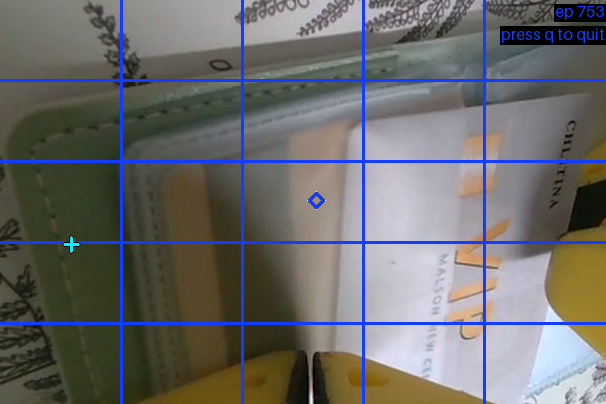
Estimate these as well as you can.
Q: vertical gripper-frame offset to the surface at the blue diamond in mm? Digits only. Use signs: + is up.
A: +30
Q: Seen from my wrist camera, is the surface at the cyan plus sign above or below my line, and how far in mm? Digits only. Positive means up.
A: +31
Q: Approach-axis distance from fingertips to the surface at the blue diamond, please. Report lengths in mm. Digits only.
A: 8
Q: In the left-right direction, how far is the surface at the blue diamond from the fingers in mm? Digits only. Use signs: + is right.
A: +1
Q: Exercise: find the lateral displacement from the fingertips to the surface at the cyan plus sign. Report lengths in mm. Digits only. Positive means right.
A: -32
